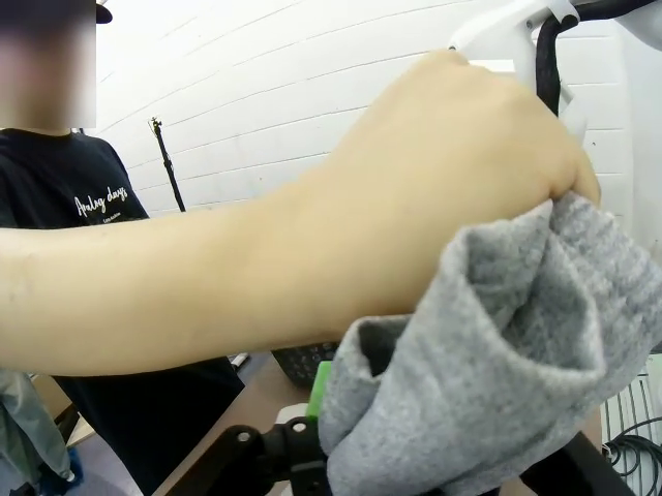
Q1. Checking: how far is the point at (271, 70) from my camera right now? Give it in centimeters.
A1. 161.7 centimeters

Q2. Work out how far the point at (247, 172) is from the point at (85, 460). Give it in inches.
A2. 71.9 inches

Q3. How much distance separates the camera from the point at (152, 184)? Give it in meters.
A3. 2.345 meters

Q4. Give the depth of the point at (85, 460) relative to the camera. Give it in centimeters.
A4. 146.1 centimeters

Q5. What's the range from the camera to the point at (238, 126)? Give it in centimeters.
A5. 184.4 centimeters

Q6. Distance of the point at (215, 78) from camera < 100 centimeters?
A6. No

